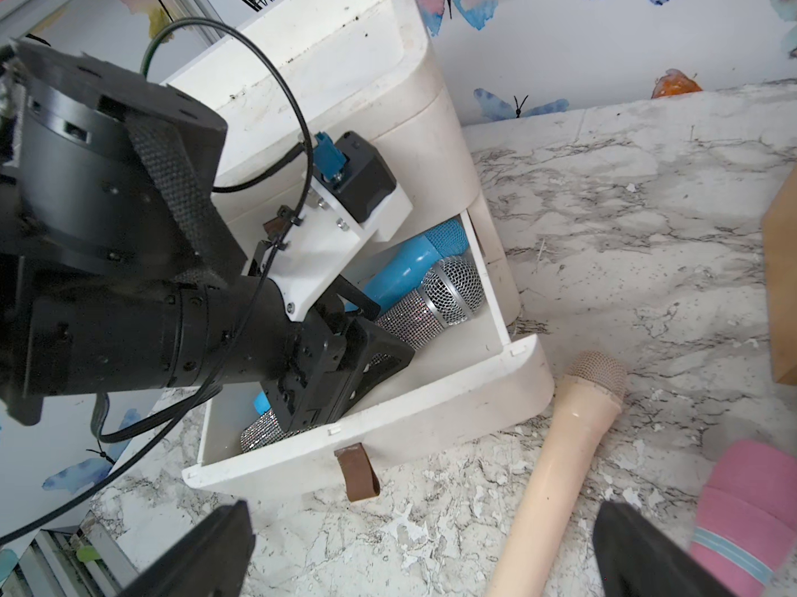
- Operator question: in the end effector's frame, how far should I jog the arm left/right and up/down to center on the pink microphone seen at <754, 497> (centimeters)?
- The in-plane displacement from the gripper axis to the pink microphone seen at <754, 497> amounts to 19.9 centimeters right and 9.9 centimeters down.
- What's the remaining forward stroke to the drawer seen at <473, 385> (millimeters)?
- About 113 millimeters.
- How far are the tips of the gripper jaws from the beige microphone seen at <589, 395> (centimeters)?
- About 22.7 centimeters from the beige microphone seen at <589, 395>.
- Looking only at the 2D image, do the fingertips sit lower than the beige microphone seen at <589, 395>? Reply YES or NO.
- YES.
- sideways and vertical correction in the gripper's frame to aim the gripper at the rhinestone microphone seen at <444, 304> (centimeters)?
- To center the rhinestone microphone seen at <444, 304> on the tool axis, the gripper moves 2.2 centimeters right and 2.9 centimeters down.
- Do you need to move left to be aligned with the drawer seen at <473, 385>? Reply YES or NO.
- NO
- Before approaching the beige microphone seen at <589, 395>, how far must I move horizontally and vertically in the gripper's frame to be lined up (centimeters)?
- In the tool frame, pointing the fingers straight at the beige microphone seen at <589, 395> calls for a shift of 13.1 centimeters right and 8.7 centimeters down.
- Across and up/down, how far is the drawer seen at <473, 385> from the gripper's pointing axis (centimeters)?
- The in-plane displacement from the gripper axis to the drawer seen at <473, 385> amounts to 3.4 centimeters right and 4.2 centimeters down.
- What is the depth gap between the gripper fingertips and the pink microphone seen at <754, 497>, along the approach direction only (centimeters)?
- The pink microphone seen at <754, 497>: 9.0 centimeters.
